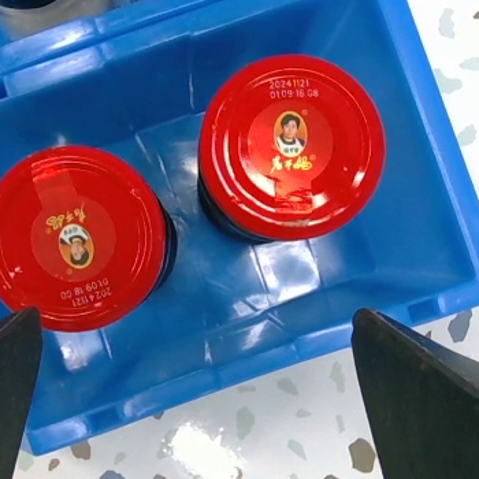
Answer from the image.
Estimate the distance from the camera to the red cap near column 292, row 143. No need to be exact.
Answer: 0.19m.
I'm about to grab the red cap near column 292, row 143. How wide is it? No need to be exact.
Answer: 0.06m.
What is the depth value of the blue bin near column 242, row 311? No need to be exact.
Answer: 0.32m.
